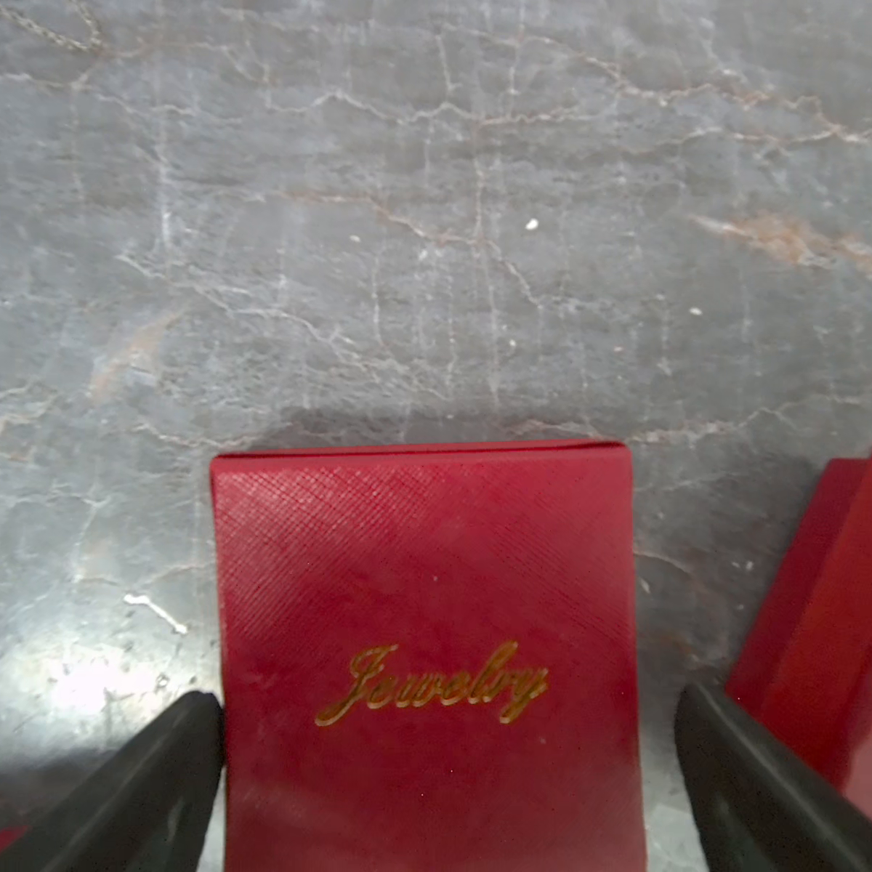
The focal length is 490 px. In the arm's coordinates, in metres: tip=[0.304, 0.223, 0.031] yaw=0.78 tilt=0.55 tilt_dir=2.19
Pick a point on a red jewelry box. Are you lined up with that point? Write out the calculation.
Red jewelry box: pixel (428, 573)
Spot straight below the gripper: (453, 712)
Error right in the image: about -0.005 m
Error up in the image: about 0.026 m
Image right, in the arm's axes = (cos(yaw), sin(yaw)) = (cos(0.78), sin(0.78)) = (0.711, 0.703)
Image up, in the arm's axes = (-sin(yaw), cos(yaw)) = (-0.703, 0.711)
Move = error right * image right + error up * image up = -0.005 * (0.711, 0.703) + 0.026 * (-0.703, 0.711) = (-0.022, 0.015) m
Target = tip + move = (0.304, 0.223) + (-0.022, 0.015) = (0.282, 0.238) m
Distance to move = sqrt((-0.022)^2 + 0.015^2) = 0.027 m
Lined up (within 0.02 m)? 0.027 >= 0.02, so no
